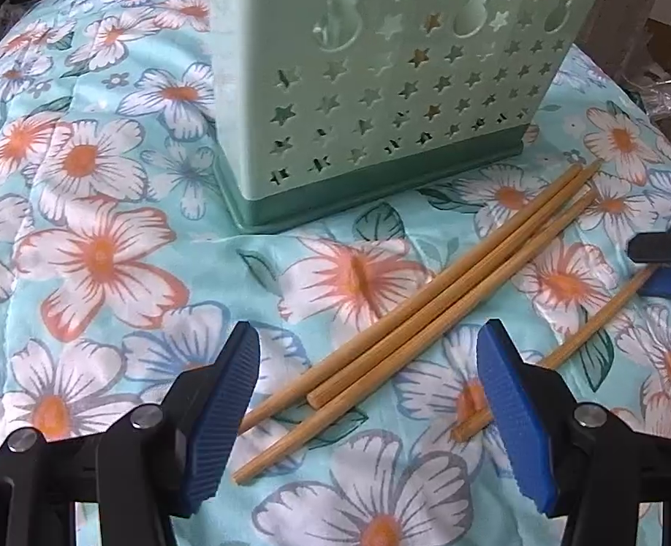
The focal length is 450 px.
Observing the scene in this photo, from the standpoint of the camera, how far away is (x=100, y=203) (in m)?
0.183

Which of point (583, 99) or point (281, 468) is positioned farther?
point (583, 99)

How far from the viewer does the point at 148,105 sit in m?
0.223

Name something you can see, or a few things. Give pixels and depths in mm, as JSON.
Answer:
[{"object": "floral-covered tabletop", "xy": [90, 259], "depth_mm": 165}, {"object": "green utensil holder", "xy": [397, 83], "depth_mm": 168}]

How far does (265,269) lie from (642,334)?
0.601 ft

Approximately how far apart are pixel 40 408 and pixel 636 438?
0.575 ft

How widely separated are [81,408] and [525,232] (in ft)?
0.686

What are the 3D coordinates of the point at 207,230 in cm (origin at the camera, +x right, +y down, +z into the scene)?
(-5.7, -1.8, 19.3)

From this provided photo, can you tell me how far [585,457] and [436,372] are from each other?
0.097 metres

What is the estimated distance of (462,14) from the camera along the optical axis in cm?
14.7

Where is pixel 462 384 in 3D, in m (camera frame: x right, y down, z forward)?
(0.047, 0.043, 0.163)

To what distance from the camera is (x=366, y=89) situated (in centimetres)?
16.5

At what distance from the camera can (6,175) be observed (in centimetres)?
18.2

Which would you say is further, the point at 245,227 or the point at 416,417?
the point at 245,227

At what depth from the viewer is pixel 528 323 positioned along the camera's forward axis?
18.3cm

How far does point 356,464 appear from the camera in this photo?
5.62 inches

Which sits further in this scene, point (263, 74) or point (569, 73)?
point (569, 73)

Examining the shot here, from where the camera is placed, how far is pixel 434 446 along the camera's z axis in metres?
0.148
